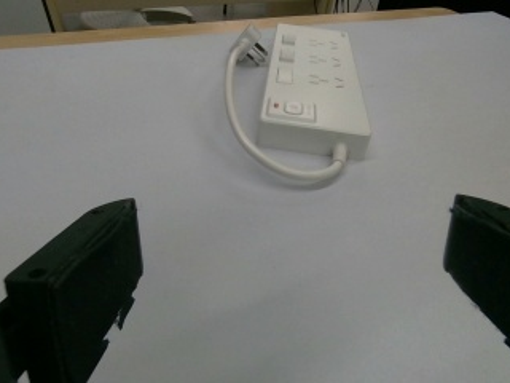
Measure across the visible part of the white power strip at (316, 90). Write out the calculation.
True size ~ 8.4 cm
Opposite edges: (266, 84), (362, 97)
Size in pixels = sqrt((362 - 266)**2 + (97 - 84)**2) = 97 px
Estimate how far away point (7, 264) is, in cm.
18.2
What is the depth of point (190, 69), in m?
0.361
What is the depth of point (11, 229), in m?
0.199
